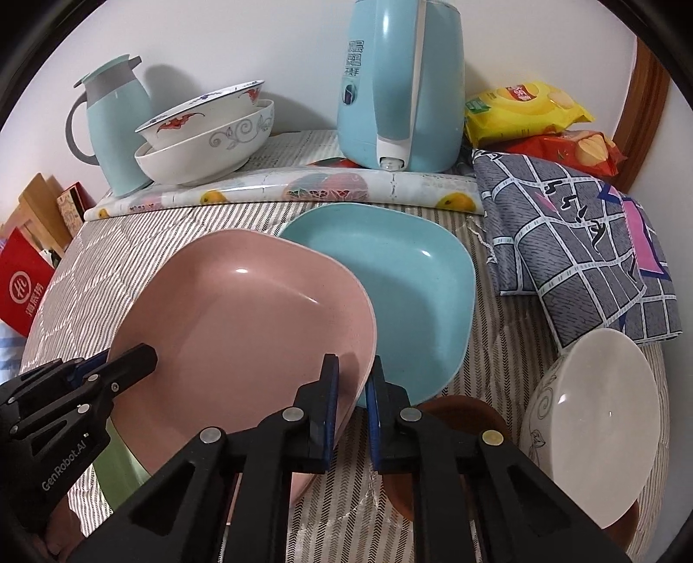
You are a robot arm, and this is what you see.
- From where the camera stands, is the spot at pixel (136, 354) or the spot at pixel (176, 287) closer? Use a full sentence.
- Of the spot at pixel (136, 354) and the spot at pixel (176, 287), the camera is closer to the spot at pixel (136, 354).
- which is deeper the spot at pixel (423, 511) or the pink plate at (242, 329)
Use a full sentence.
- Looking at the spot at pixel (423, 511) and the pink plate at (242, 329), the one further back is the pink plate at (242, 329).
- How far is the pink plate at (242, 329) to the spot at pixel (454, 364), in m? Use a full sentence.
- Between the pink plate at (242, 329) and the spot at pixel (454, 364), the distance is 0.122 meters.
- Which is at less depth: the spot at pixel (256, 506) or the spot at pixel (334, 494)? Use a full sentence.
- Of the spot at pixel (256, 506) and the spot at pixel (334, 494), the shallower in depth is the spot at pixel (256, 506).
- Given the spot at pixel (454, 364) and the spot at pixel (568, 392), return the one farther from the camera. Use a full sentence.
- Measured from the camera, the farther of the spot at pixel (454, 364) and the spot at pixel (568, 392) is the spot at pixel (454, 364).
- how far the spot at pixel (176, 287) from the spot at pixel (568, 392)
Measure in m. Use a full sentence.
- Measured point to point, the spot at pixel (176, 287) and the spot at pixel (568, 392) are 0.233 meters apart.
